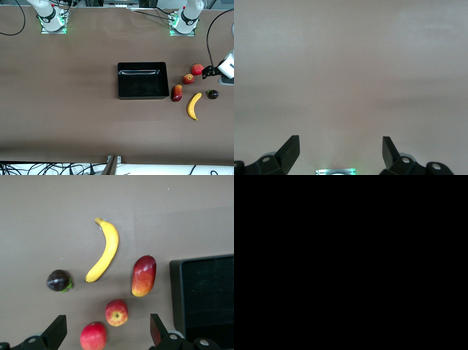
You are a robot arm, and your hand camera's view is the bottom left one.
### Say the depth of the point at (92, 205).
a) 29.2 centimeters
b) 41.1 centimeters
b

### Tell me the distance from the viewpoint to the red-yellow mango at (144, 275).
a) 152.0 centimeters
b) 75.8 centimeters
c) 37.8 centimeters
c

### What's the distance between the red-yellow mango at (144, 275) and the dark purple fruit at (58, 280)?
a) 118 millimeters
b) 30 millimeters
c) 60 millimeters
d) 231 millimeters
d

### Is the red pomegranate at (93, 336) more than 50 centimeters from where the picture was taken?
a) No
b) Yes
a

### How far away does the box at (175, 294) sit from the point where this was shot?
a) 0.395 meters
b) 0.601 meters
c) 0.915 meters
a

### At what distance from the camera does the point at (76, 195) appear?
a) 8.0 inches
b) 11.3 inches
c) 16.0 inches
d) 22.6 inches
c

